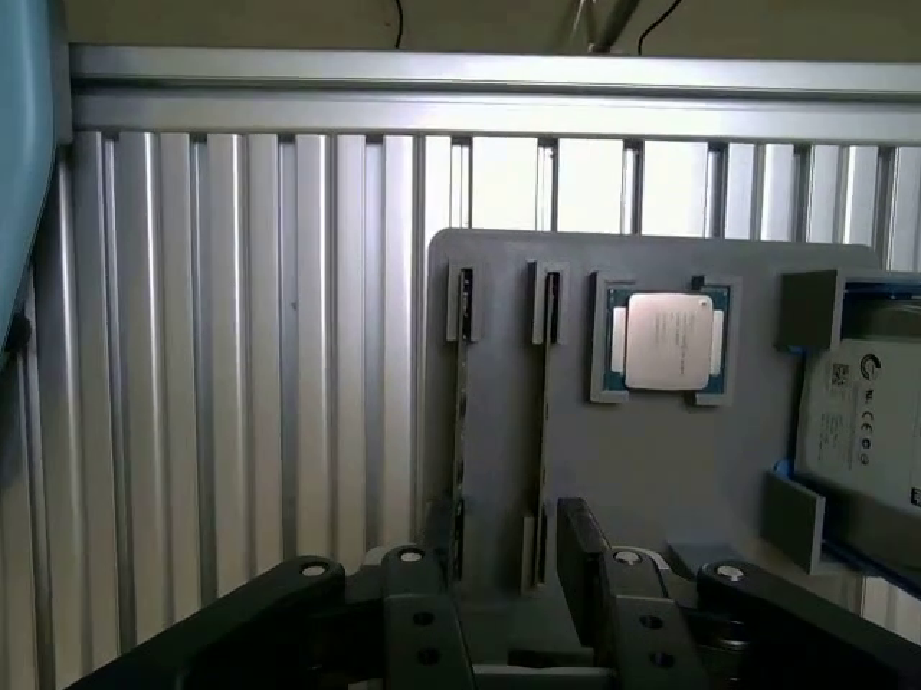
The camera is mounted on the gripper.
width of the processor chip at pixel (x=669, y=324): 0.04 metres
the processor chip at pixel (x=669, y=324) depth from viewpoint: 0.24 metres
